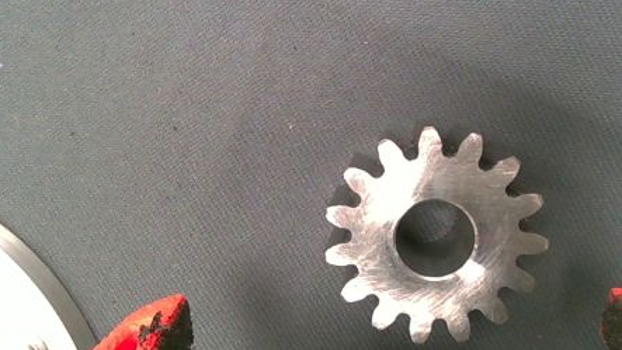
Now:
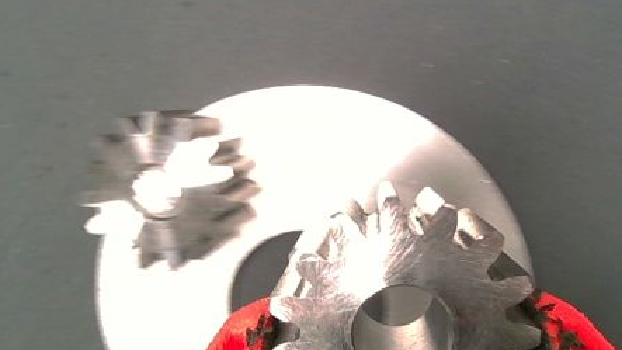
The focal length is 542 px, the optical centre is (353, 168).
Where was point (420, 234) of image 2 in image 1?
moved
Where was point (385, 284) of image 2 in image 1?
moved
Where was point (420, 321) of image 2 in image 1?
moved
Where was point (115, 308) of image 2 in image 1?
out of view
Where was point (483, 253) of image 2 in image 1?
moved
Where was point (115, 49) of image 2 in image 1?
out of view
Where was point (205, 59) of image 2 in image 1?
out of view
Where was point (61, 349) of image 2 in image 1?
out of view
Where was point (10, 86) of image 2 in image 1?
out of view
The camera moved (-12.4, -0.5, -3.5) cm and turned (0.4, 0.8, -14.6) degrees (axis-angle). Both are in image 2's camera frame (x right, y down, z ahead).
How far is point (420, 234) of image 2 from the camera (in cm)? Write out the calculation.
Match in image 1: it moved, so can't triangulate
Estimated depth ≈ 8.2 cm
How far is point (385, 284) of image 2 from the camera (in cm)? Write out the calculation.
Match in image 1: it moved, so can't triangulate
Estimated depth ≈ 8.1 cm
